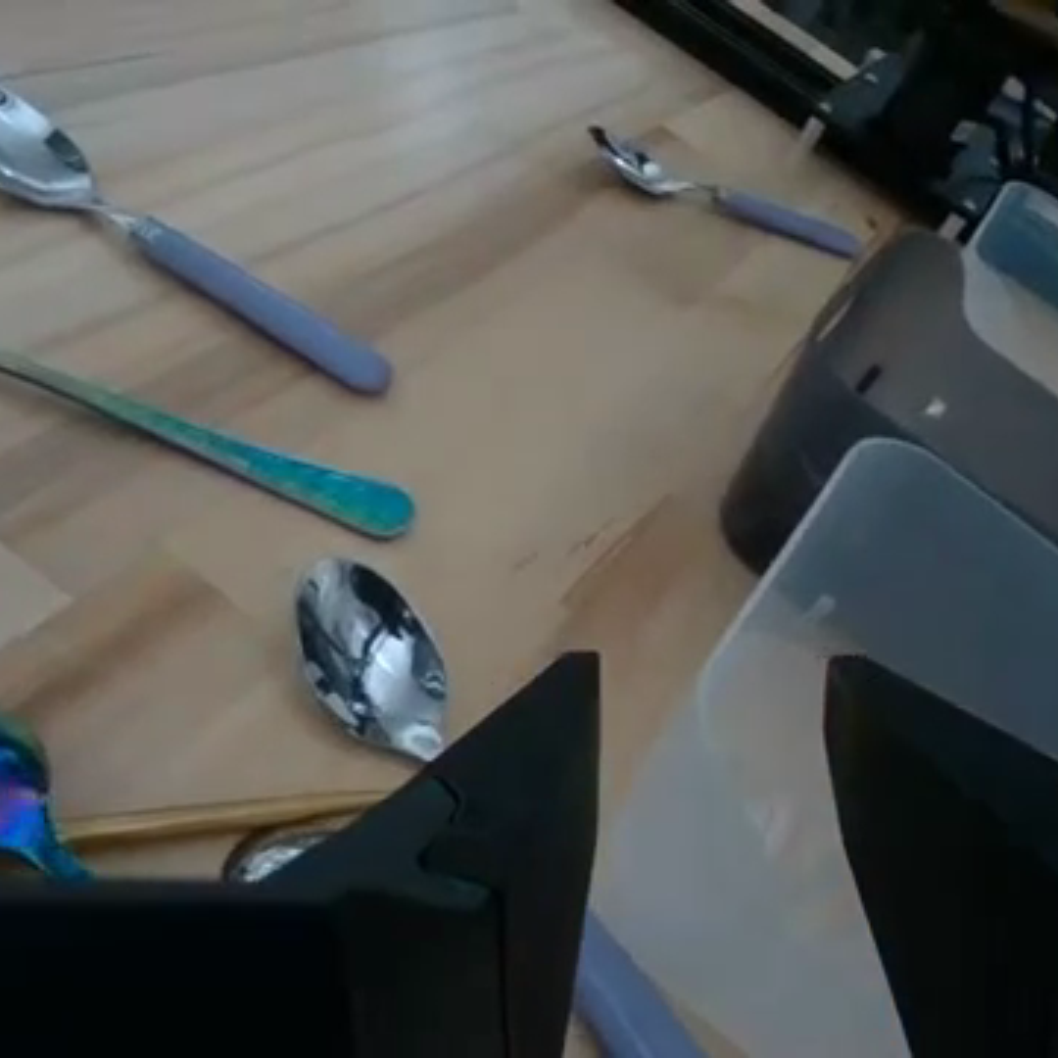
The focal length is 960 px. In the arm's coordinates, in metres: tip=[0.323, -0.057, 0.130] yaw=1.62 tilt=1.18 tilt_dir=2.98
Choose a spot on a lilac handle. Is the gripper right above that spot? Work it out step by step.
Lilac handle: pixel (268, 310)
Where the gripper would land: (390, 1045)
Offset right in the image ≈ -0.083 m
Offset up in the image ≈ 0.203 m
Image right, in the arm's axes = (cos(yaw), sin(yaw)) = (cos(1.62), sin(1.62)) = (-0.049, 0.999)
Image up, in the arm's axes = (-sin(yaw), cos(yaw)) = (-0.999, -0.049)
Move = offset right × image right + offset up × image up = -0.083 × (-0.049, 0.999) + 0.203 × (-0.999, -0.049) = (-0.199, -0.093) m
New position = tip + move = (0.323, -0.057) + (-0.199, -0.093) = (0.124, -0.150) m
Length of the move = √((-0.199)² + (-0.093)²) = 0.220 m
Lined up (within 0.02 m)? 0.220 ≥ 0.02, so no
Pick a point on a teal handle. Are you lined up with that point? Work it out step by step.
Teal handle: pixel (168, 427)
Where the gripper would land: (390, 1045)
Offset right in the image ≈ -0.094 m
Offset up in the image ≈ 0.147 m
Image right, in the arm's axes = (cos(yaw), sin(yaw)) = (cos(1.62), sin(1.62)) = (-0.049, 0.999)
Image up, in the arm's axes = (-sin(yaw), cos(yaw)) = (-0.999, -0.049)
Move = offset right × image right + offset up × image up = -0.094 × (-0.049, 0.999) + 0.147 × (-0.999, -0.049) = (-0.142, -0.101) m
New position = tip + move = (0.323, -0.057) + (-0.142, -0.101) = (0.181, -0.158) m
Length of the move = √((-0.142)² + (-0.101)²) = 0.174 m
Lined up (within 0.02 m)? 0.174 ≥ 0.02, so no
